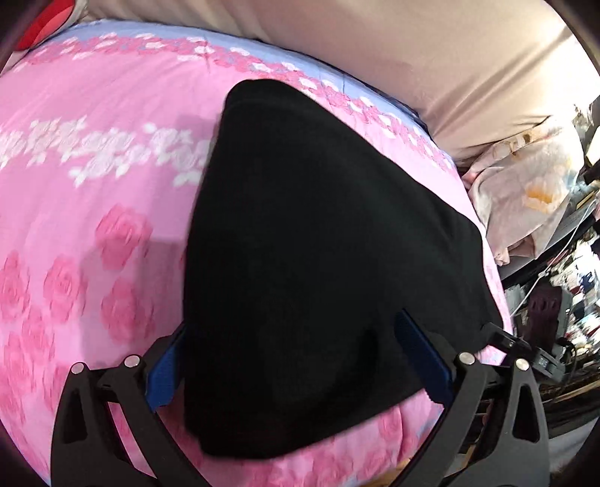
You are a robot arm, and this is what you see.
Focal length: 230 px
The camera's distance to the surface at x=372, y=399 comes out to 10.8 centimetres.
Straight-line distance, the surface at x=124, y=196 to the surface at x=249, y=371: 12.4 centimetres.
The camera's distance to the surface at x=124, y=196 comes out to 11.1 centimetres.
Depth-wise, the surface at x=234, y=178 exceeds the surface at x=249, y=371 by 2.2 centimetres.
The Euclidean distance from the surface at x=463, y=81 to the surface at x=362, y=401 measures 68.9 centimetres.
